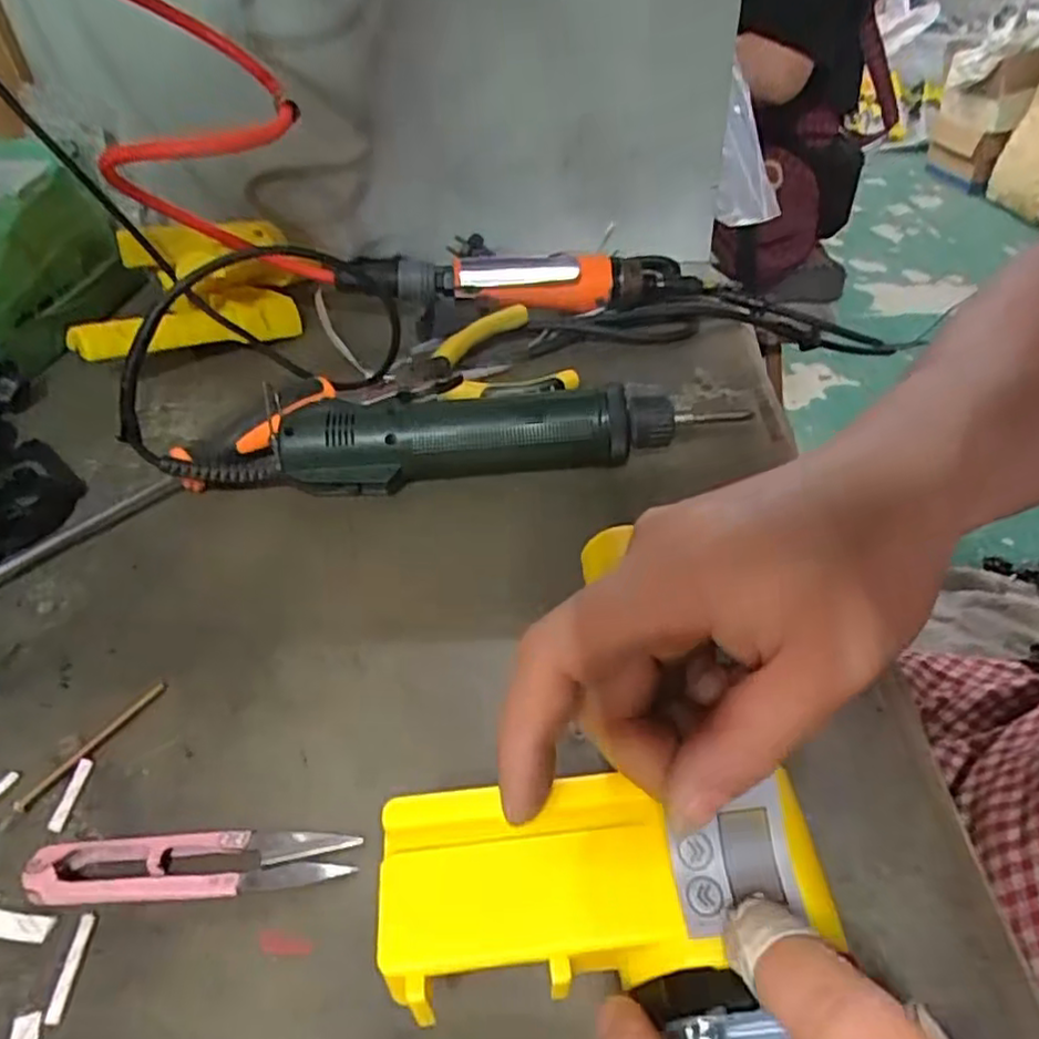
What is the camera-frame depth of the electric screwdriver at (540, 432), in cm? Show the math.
Edge pixels: (274, 444), (744, 421)
True size across the line of sight ~ 25.8 cm
Size in the image = sqrt((744 - 274)**2 + (444 - 421)**2) = 471 px
Focal length ~ 740 px
Depth = focal length * true size / size in the image = 740 * 25.8 / 471 = 40.5 cm
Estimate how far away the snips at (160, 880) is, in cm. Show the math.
Edge pixels: (23, 869), (361, 846)
True size across the line of sight ~ 11.1 cm
Size in the image = sqrt((361 - 23)**2 + (869 - 846)**2) = 339 px
Depth = focal length * true size / size in the image = 740 * 11.1 / 339 = 24.2 cm
